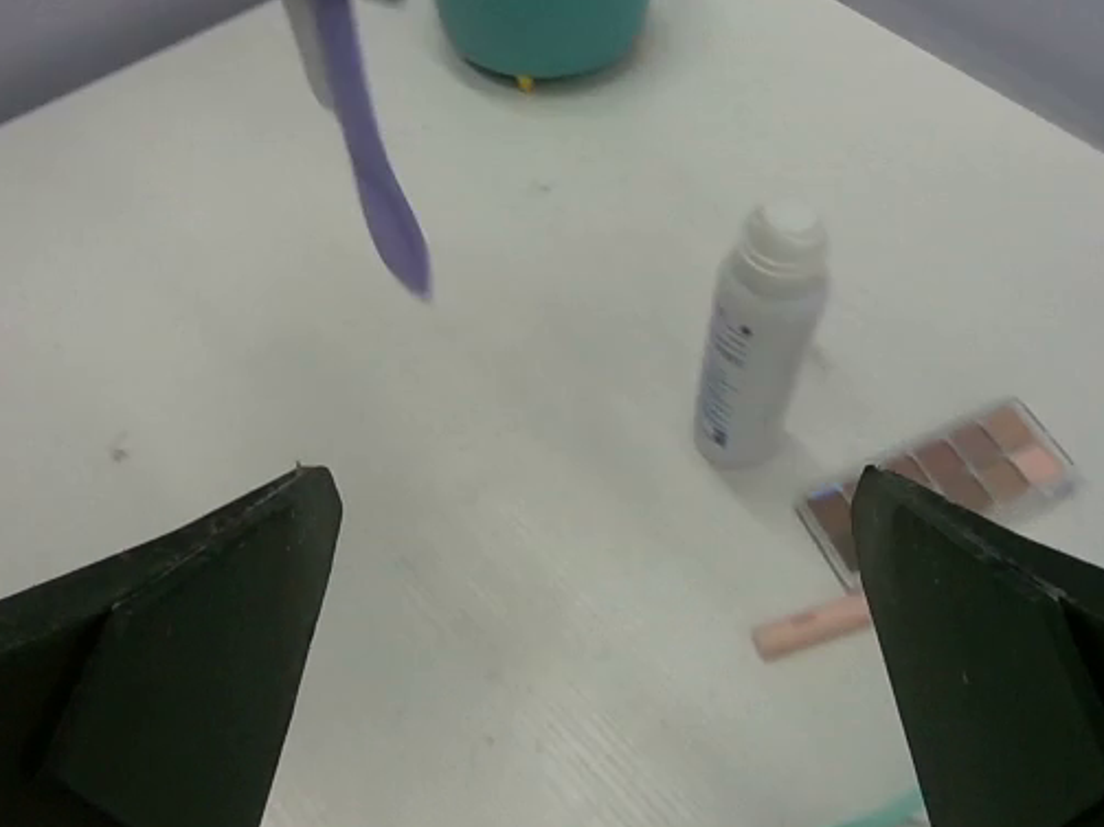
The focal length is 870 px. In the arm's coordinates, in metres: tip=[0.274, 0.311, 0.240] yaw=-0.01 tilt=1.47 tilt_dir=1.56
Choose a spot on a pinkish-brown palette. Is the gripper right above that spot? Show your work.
Pinkish-brown palette: pixel (995, 461)
Going straight down, the gripper lands at: (594, 760)
Offset right in the picture ≈ 0.194 m
Offset up in the picture ≈ 0.134 m
Picture right, in the arm's axes = (cos(yaw), sin(yaw)) = (cos(-0.01), sin(-0.01)) = (1.000, -0.010)
Picture up, in the arm's axes = (-sin(yaw), cos(yaw)) = (0.010, 1.000)
Move = offset right × picture right + offset up × picture up = 0.194 × (1.000, -0.010) + 0.134 × (0.010, 1.000) = (0.195, 0.132) m
Target = tip + move = (0.274, 0.311) + (0.195, 0.132) = (0.469, 0.443) m
Length of the move = √(0.195² + 0.132²) = 0.235 m
Lined up (within 0.02 m)? 0.235 ≥ 0.02, so no
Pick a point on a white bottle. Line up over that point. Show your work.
White bottle: pixel (769, 292)
Going straight down, the gripper lands at: (594, 760)
Offset right in the picture ≈ 0.064 m
Offset up in the picture ≈ 0.134 m
Picture right, in the arm's axes = (cos(yaw), sin(yaw)) = (cos(-0.01), sin(-0.01)) = (1.000, -0.010)
Picture up, in the arm's axes = (-sin(yaw), cos(yaw)) = (0.010, 1.000)
Move = offset right × picture right + offset up × picture up = 0.064 × (1.000, -0.010) + 0.134 × (0.010, 1.000) = (0.065, 0.133) m
Target = tip + move = (0.274, 0.311) + (0.065, 0.133) = (0.339, 0.444) m
Length of the move = √(0.065² + 0.133²) = 0.148 m
Lined up before moving (within 0.02 m)? 0.148 ≥ 0.02, so no
